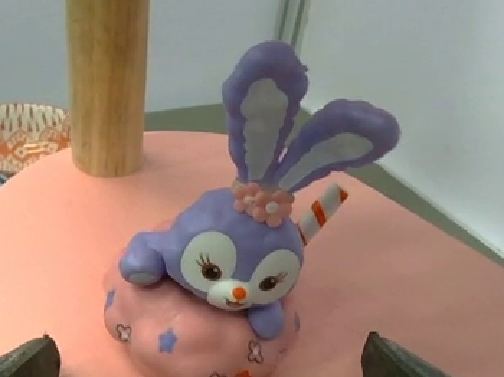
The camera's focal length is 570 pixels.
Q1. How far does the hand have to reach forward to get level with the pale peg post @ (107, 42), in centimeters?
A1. The gripper's remaining advance to be level with the pale peg post @ (107, 42) is 10.9 centimeters.

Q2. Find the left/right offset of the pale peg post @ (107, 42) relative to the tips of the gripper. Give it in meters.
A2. Measured sideways from the fingers, the position of the pale peg post @ (107, 42) is 0.037 meters to the left.

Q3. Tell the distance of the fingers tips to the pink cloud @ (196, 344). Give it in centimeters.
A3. The distance from the fingertips to the pink cloud @ (196, 344) is 1.0 centimeters.

